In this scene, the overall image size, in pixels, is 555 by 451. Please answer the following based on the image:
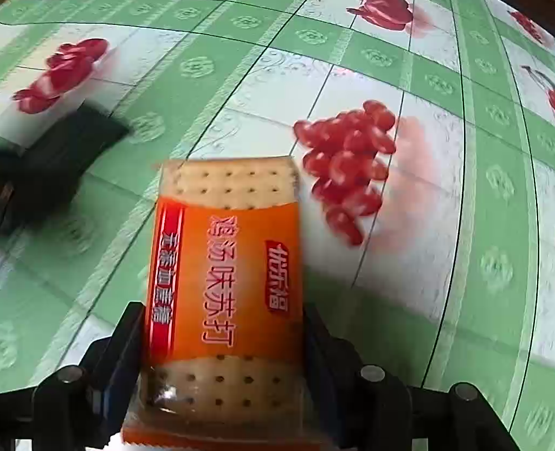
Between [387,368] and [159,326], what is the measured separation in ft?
0.291

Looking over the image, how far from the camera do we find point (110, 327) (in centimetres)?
11.8

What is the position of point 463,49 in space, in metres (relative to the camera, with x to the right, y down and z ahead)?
(0.171, -0.150, 0.230)

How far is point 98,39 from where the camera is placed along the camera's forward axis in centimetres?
20.4

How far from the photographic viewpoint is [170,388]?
0.296 ft

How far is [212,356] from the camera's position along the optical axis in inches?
3.78

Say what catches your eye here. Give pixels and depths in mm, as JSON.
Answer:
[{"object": "orange cracker pack", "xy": [225, 290], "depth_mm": 107}]

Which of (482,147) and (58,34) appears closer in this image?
(482,147)

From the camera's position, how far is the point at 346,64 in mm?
197

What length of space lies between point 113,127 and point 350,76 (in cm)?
14.6

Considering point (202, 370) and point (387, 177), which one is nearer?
point (202, 370)

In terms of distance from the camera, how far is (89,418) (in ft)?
0.194

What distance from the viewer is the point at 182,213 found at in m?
0.119

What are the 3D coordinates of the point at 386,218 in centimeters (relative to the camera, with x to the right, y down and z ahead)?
(5.0, -0.3, 14.9)

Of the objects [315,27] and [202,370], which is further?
[315,27]

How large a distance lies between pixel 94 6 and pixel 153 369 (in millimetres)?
320

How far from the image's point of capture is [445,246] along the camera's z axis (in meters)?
0.145

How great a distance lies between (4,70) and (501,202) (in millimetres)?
381
